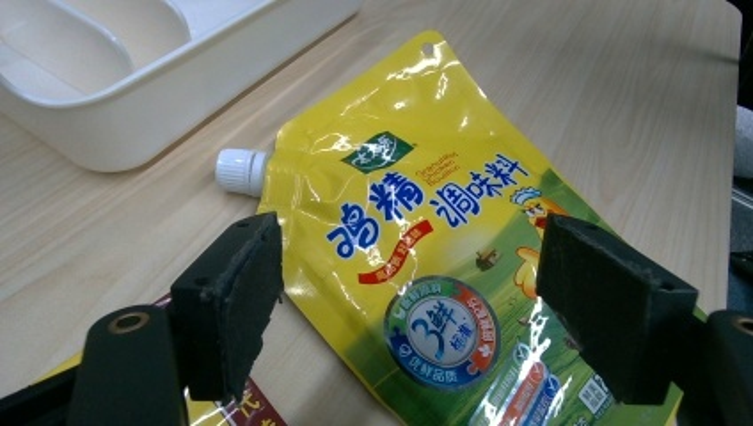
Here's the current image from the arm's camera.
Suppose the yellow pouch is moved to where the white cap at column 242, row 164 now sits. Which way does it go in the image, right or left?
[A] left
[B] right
A
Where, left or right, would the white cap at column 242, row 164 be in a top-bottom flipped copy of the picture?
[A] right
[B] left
B
